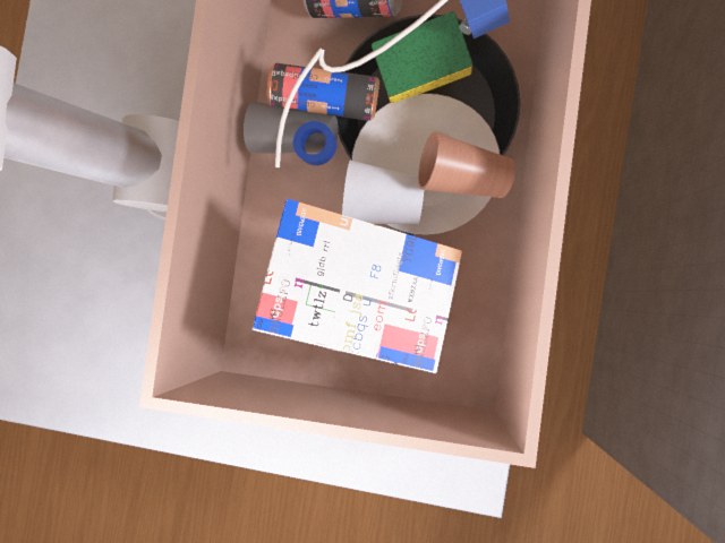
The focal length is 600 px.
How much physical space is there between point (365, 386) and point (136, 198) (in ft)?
1.240

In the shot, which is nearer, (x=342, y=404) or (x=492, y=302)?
(x=342, y=404)

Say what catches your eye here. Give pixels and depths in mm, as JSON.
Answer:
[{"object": "book", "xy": [357, 287], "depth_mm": 630}, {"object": "cup", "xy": [267, 125], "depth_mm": 743}, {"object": "sponge", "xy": [424, 58], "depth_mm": 725}]

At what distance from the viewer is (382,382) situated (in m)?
0.806

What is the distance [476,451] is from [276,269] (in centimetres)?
26.7

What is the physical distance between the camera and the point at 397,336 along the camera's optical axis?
63.8cm

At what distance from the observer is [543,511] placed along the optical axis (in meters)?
1.552

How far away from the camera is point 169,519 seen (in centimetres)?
164.0

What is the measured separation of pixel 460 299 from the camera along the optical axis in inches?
31.54

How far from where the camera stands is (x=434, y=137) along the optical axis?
0.676 m

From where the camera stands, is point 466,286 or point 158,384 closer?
point 158,384

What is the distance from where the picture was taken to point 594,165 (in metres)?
1.576

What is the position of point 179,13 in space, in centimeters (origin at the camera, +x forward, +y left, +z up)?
(85.7, 26.3, 37.2)

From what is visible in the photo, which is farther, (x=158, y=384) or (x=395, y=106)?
(x=395, y=106)

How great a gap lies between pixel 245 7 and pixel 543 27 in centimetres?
38.9

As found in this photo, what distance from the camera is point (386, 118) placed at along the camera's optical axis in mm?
771

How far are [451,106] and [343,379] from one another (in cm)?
38.8

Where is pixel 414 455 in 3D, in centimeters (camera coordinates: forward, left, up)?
(80.1, -6.9, -24.7)
